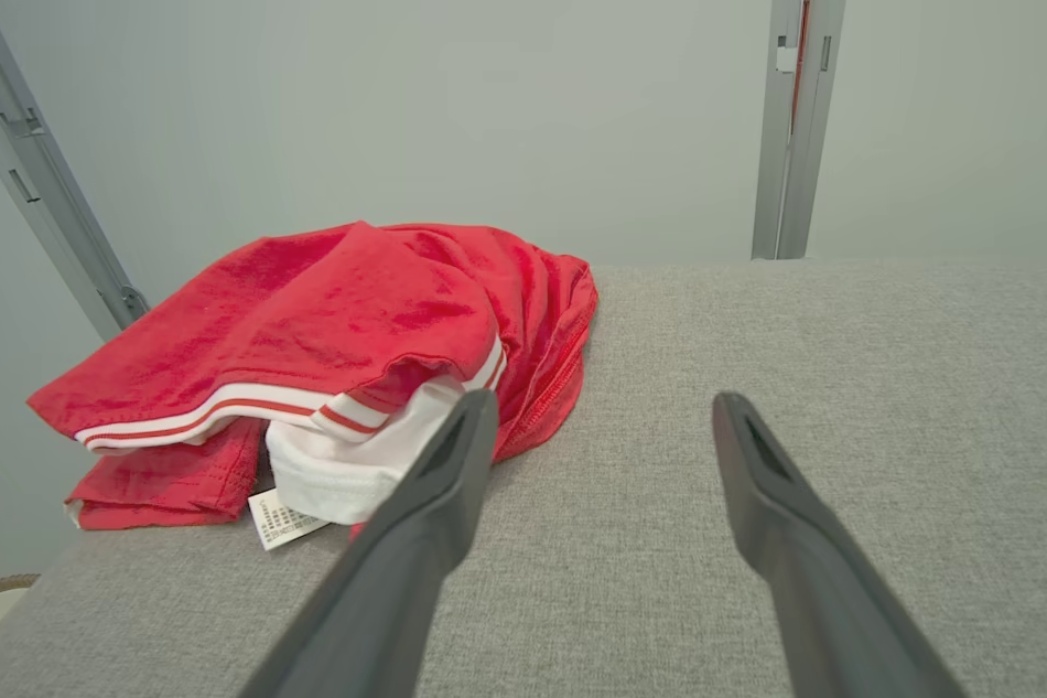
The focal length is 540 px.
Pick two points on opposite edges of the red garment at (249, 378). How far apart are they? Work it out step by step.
Physical size ~ 29.5 cm
Opposite edges: (49, 424), (596, 300)
Size in pixels = sqrt((596 - 49)**2 + (424 - 300)**2) = 561 px
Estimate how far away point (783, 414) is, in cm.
26.3
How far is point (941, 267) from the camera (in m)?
0.398
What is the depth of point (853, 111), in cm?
63.0
